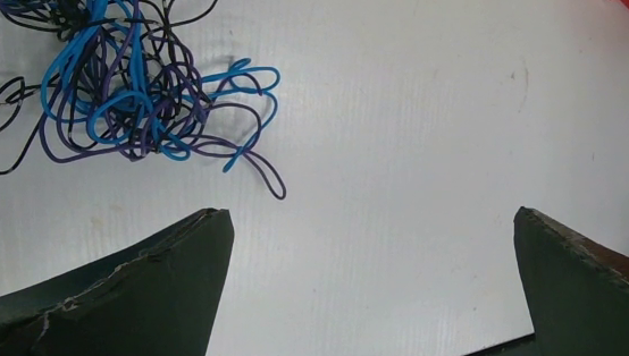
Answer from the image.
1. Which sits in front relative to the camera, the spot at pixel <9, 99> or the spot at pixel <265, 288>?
The spot at pixel <9, 99>.
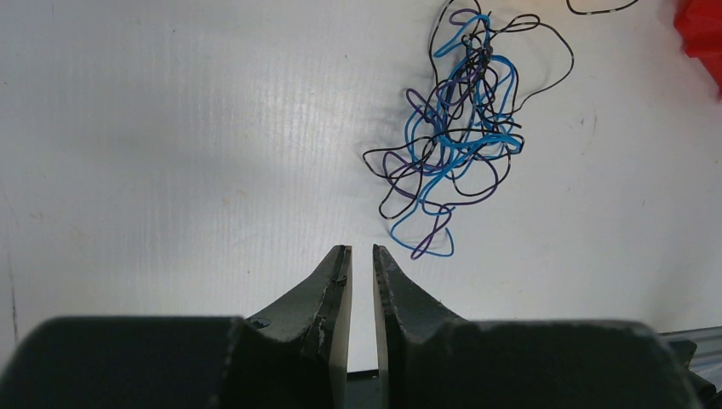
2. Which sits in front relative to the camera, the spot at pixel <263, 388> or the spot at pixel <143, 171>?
The spot at pixel <263, 388>.
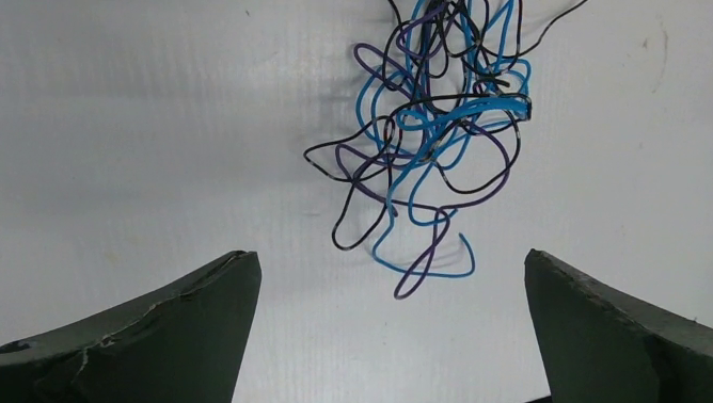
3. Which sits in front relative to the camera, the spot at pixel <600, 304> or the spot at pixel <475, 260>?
The spot at pixel <600, 304>.
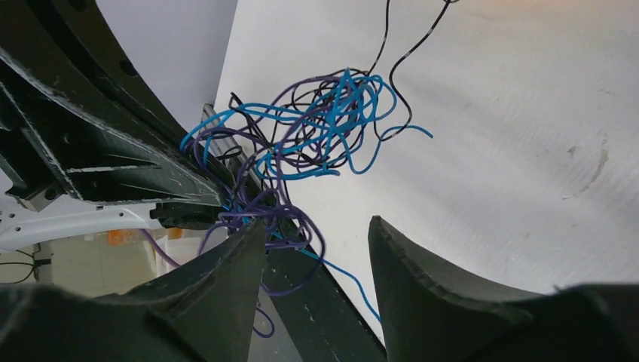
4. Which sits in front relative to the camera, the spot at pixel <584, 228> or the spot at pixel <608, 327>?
The spot at pixel <608, 327>.
